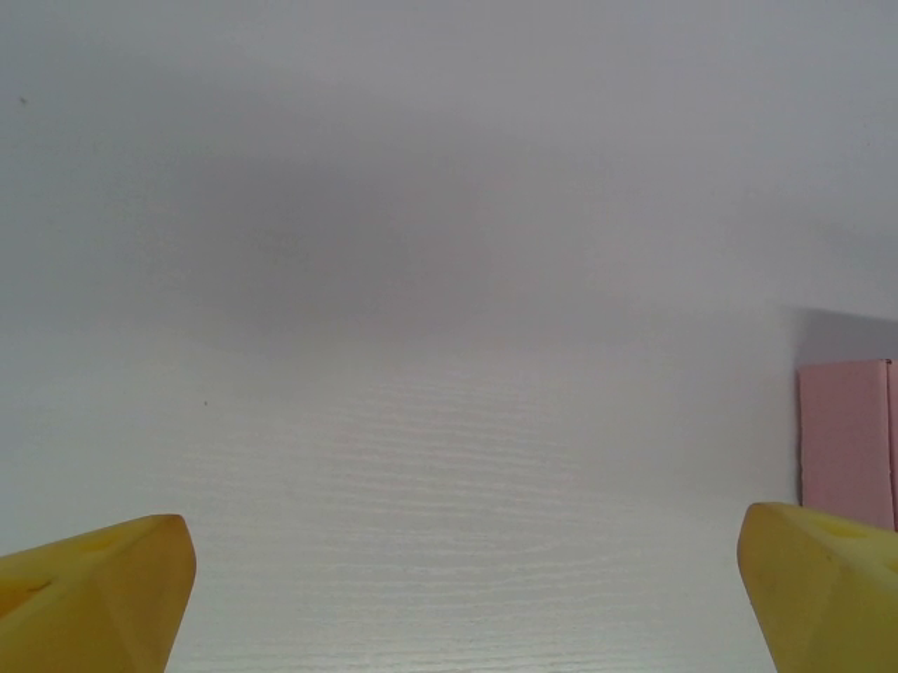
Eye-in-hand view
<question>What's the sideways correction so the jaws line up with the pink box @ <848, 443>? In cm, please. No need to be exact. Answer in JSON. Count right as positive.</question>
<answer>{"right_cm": 17}</answer>
